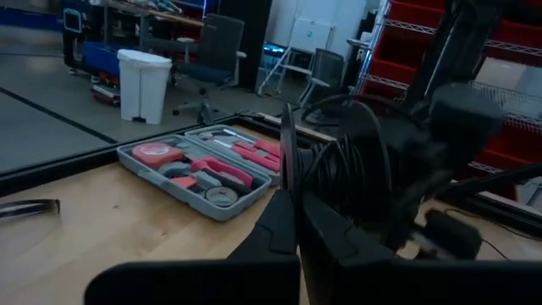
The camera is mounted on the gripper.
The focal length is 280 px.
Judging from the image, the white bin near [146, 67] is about 1.9 feet long.
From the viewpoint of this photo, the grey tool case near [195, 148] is 1.5 feet away.
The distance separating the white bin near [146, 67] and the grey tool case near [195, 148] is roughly 7.3 feet.
